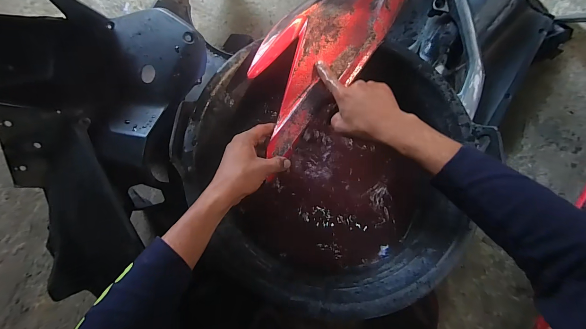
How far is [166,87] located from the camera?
16.44 inches

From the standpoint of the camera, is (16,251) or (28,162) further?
(16,251)

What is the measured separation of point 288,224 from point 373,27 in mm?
382

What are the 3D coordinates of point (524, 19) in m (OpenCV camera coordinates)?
(0.552, -0.346, 0.665)

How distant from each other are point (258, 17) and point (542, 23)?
720mm

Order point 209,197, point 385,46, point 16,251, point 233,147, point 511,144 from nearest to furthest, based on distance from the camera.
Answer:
point 209,197
point 233,147
point 385,46
point 16,251
point 511,144

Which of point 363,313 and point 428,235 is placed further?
point 428,235

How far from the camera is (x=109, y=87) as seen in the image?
0.456 m

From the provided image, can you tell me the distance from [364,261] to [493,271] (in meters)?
0.342

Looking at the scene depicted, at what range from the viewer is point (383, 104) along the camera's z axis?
0.374 metres

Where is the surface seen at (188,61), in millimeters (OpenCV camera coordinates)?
(-156, -153, 408)

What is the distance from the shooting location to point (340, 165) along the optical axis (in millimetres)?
538

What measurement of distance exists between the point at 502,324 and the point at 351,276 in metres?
0.398

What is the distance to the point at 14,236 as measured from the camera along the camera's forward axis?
2.102 feet

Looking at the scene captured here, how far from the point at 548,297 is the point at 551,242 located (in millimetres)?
51

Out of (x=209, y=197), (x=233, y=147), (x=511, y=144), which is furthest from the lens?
(x=511, y=144)

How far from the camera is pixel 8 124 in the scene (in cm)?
40.6

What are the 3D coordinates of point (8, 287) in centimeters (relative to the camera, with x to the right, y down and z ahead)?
(-62.6, 27.1, 60.1)

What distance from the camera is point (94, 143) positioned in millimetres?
426

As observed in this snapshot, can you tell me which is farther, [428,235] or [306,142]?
[306,142]

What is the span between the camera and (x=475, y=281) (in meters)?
0.619

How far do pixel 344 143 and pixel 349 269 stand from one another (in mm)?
233

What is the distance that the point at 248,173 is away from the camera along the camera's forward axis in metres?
0.360
